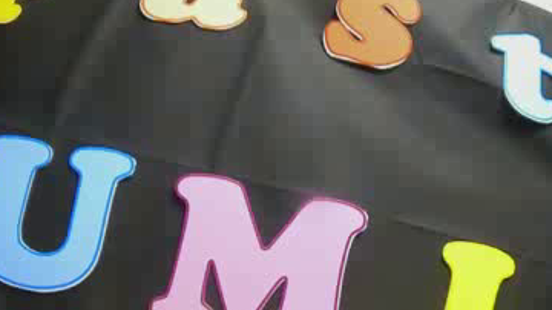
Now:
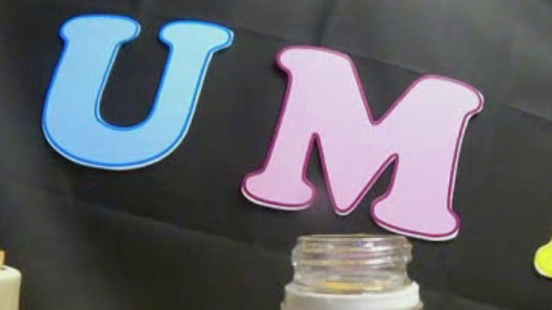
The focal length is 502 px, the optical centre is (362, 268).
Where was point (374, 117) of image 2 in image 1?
[264, 243]
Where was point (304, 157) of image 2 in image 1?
[202, 282]
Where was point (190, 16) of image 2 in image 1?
[97, 140]
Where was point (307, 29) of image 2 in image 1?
[204, 152]
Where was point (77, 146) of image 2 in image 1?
[4, 267]
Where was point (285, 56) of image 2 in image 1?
[183, 184]
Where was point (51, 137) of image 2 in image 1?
out of view
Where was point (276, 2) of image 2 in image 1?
[176, 122]
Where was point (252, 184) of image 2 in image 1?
[157, 308]
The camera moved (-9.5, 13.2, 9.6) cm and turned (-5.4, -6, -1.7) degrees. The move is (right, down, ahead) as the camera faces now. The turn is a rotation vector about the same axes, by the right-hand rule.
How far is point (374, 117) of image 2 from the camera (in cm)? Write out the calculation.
Match in image 1: (264, 243)
Lens distortion: too large to triangulate
Estimated depth ≈ 76.3 cm
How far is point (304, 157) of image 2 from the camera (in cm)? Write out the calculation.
Match in image 1: (202, 282)
Lens distortion: too large to triangulate
Estimated depth ≈ 75.2 cm
